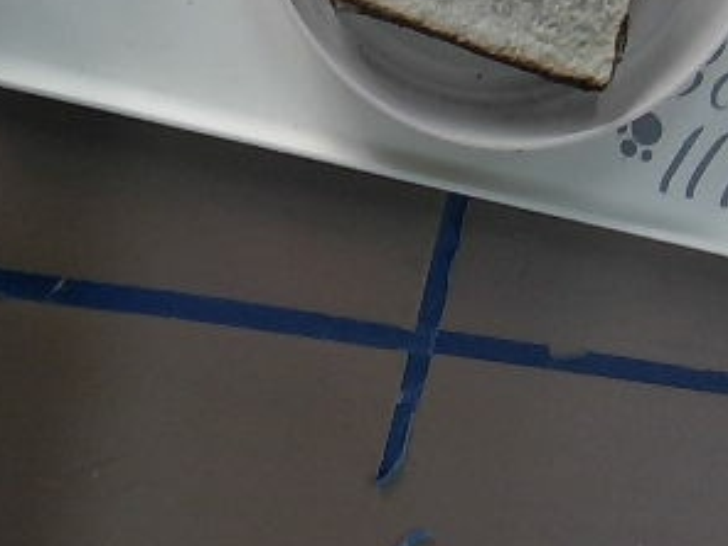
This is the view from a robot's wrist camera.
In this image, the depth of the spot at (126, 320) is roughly 40cm.
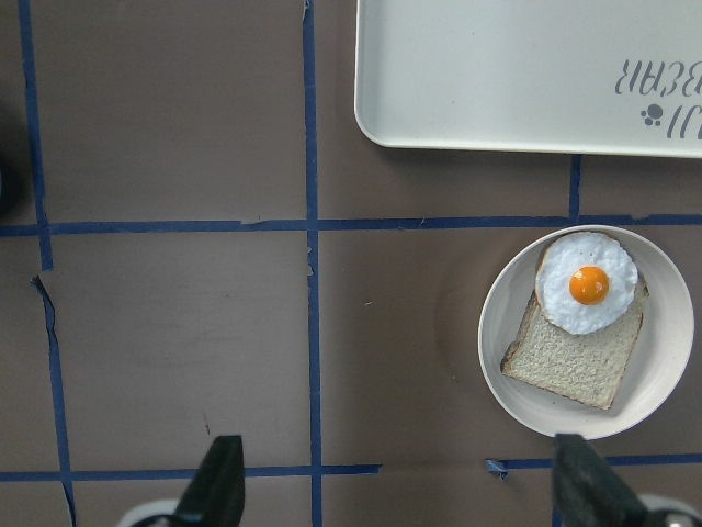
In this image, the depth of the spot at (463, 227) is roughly 47cm.
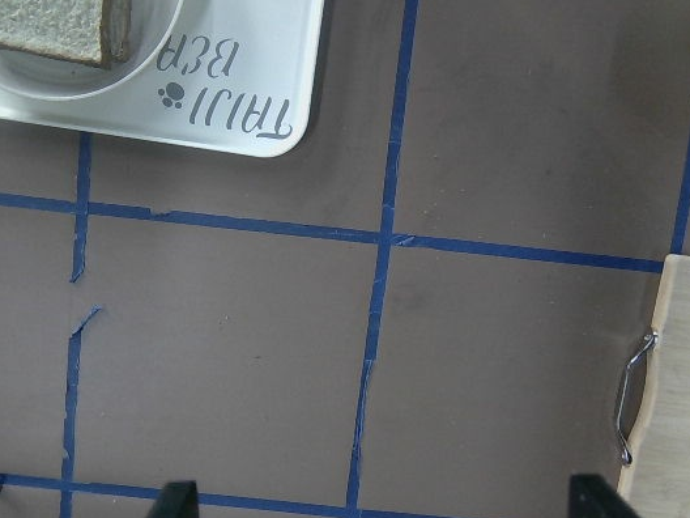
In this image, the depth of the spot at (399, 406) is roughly 51cm.
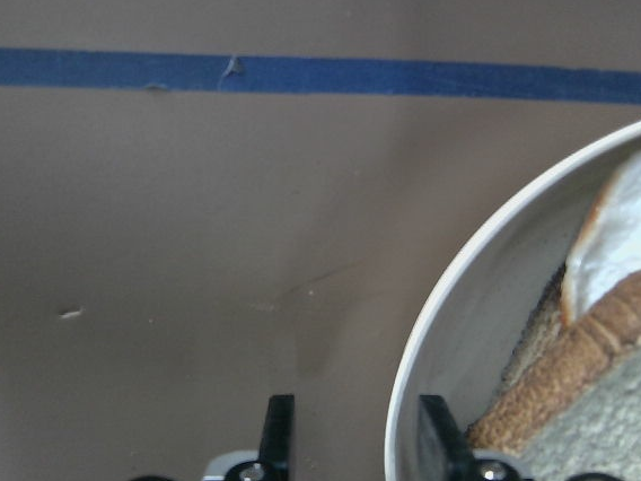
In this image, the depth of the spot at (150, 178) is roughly 15cm.
